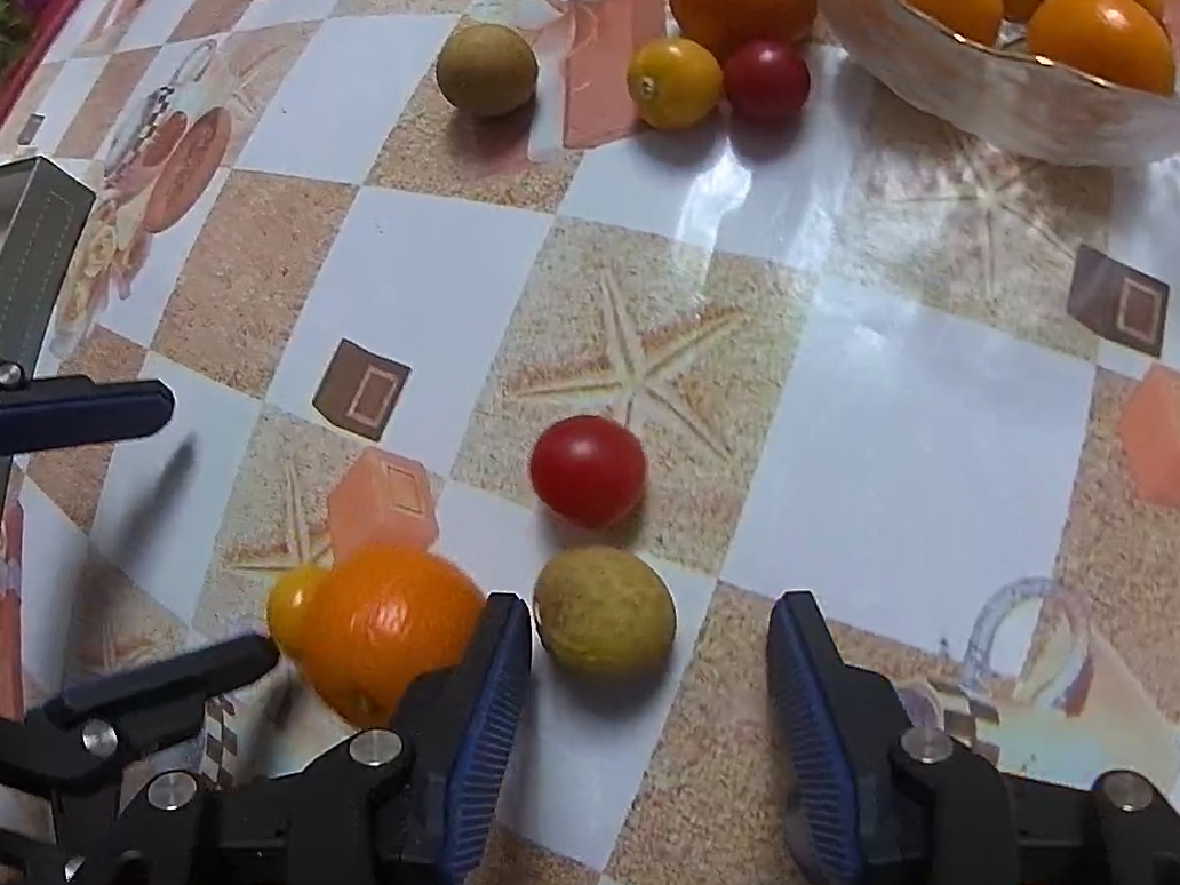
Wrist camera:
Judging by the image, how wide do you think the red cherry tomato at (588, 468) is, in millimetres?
21 mm
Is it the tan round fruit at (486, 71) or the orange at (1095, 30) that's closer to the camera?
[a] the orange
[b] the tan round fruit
[a]
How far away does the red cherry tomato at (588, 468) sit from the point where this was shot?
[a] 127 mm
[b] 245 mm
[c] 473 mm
[a]
